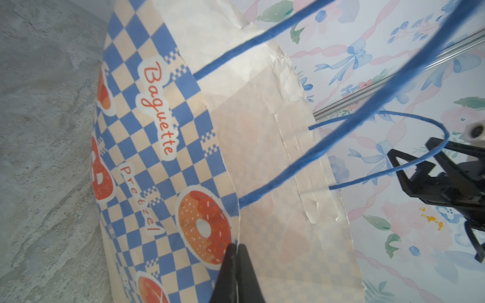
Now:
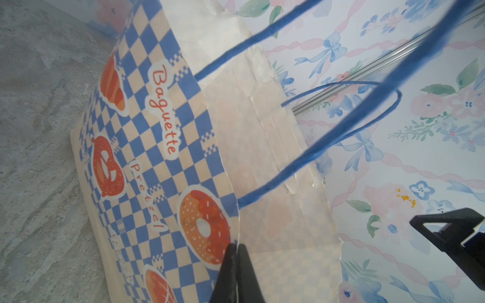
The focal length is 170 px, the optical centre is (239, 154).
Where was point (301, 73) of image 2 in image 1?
[321, 80]
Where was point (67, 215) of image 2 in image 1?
[83, 212]
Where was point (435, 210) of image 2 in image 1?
[466, 236]
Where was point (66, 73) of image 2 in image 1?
[92, 74]
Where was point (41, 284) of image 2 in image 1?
[55, 280]
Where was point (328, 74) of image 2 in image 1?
[349, 82]
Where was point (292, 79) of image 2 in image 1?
[310, 86]
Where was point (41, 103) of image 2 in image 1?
[67, 101]
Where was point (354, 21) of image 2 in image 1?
[382, 27]
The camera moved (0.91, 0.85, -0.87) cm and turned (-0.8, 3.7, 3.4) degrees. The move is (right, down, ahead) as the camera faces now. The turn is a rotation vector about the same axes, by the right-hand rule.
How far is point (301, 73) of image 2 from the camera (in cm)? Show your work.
Same point in image 1: (321, 80)
Lens distortion: small, but non-square pixels can throw off triangulation
Depth by eye ≈ 71.9 cm
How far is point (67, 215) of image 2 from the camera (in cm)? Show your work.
Same point in image 1: (83, 212)
Lens distortion: small
With the camera's turn undone = (83, 212) rotated by (0.8, -3.7, -3.4) degrees = (66, 223)
Shift in y = 223 - 215 = 8 px, too small to triangulate
Depth by eye ≈ 23.2 cm
